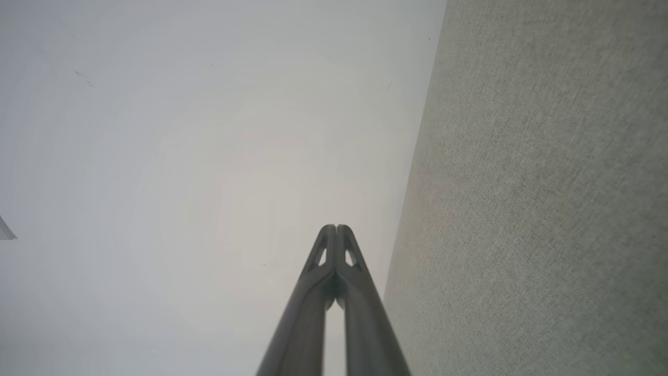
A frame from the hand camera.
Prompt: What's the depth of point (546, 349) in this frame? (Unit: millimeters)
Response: Roughly 144 millimeters

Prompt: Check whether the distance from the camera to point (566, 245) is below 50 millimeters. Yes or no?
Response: No

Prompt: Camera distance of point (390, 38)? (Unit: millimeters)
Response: Roughly 482 millimeters

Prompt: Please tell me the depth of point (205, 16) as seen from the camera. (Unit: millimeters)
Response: Roughly 433 millimeters

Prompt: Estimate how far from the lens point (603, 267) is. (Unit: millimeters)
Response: Roughly 114 millimeters

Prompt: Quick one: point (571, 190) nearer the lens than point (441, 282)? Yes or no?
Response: Yes

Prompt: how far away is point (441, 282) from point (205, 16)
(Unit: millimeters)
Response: Roughly 538 millimeters

